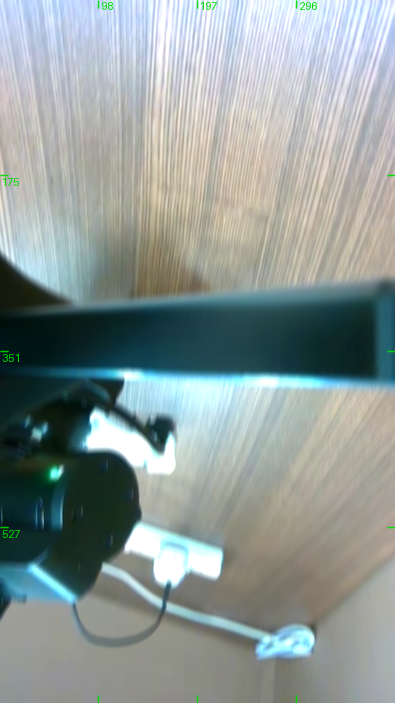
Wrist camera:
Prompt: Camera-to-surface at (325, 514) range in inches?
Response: Roughly 18.3 inches.

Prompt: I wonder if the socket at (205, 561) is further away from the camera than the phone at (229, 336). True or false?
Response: True.

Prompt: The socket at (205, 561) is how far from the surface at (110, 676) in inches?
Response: Roughly 16.6 inches.

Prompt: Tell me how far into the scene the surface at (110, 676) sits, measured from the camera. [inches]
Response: Roughly 28.9 inches.

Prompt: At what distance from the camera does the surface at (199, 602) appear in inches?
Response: Roughly 28.8 inches.

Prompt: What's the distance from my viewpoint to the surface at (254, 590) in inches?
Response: Roughly 25.4 inches.

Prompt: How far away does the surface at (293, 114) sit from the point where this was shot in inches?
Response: Roughly 9.0 inches.

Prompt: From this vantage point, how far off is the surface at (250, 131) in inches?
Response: Roughly 9.5 inches.

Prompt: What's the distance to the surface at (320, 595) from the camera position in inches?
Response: Roughly 23.5 inches.

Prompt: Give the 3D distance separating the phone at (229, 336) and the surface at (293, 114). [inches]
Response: Roughly 9.8 inches.

